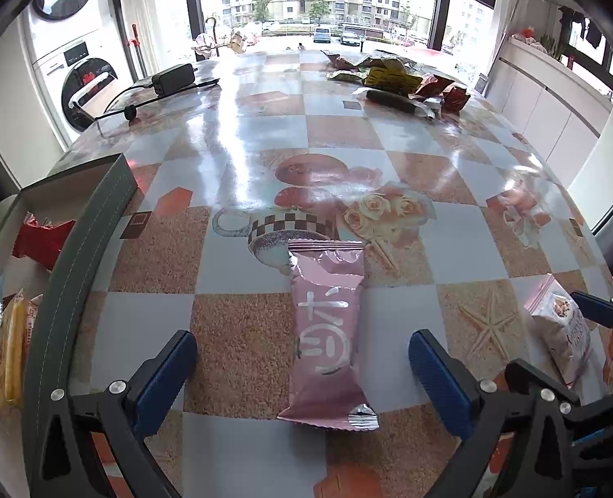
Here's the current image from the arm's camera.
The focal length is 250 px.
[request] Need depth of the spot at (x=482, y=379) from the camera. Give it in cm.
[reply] The depth is 9.6 cm.
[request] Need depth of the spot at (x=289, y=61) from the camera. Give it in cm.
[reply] The depth is 37.9 cm.
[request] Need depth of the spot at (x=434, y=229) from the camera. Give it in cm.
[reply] The depth is 14.9 cm.
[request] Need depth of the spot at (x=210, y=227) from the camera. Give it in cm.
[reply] The depth is 14.8 cm.
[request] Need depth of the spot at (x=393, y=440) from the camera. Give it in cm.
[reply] The depth is 8.3 cm.
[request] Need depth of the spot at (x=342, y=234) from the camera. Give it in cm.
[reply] The depth is 14.6 cm.
